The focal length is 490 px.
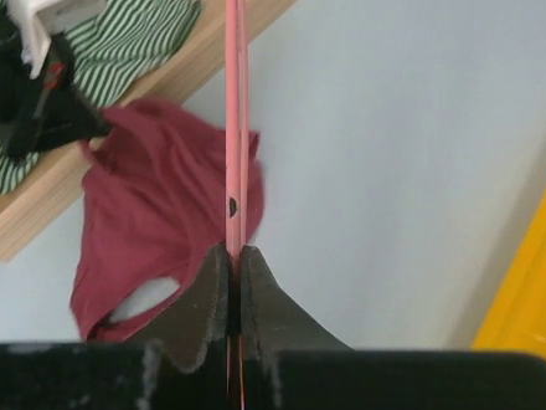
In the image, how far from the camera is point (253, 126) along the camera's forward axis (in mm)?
539

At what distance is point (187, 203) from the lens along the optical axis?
47.1 cm

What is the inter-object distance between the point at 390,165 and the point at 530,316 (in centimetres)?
17.4

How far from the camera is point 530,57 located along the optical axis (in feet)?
1.554

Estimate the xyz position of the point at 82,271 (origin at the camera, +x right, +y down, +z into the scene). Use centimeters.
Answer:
(-20.5, 7.1, 51.1)

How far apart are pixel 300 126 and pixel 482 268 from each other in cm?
22.5

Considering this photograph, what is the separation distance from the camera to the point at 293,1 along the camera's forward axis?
58.2 centimetres

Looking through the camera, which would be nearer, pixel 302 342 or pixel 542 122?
pixel 302 342

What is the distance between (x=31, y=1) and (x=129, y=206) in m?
0.261

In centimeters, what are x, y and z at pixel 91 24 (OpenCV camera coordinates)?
(-23.5, -23.4, 60.6)

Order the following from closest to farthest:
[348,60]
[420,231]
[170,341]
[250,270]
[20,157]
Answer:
[170,341] < [250,270] < [20,157] < [420,231] < [348,60]

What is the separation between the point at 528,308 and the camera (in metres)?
0.397

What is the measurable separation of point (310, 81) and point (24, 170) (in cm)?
36.8

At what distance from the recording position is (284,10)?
1.911 feet

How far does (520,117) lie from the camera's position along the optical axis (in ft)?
1.498

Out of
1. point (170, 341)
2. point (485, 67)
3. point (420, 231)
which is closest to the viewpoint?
point (170, 341)

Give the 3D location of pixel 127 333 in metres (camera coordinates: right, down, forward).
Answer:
(-0.146, 0.128, 0.479)

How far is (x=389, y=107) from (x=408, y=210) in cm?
11.3

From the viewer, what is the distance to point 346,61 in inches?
20.96

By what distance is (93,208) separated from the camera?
519 mm

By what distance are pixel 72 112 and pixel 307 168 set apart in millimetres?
235

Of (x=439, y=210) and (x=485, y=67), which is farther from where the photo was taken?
(x=485, y=67)

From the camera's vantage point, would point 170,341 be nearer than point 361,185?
Yes
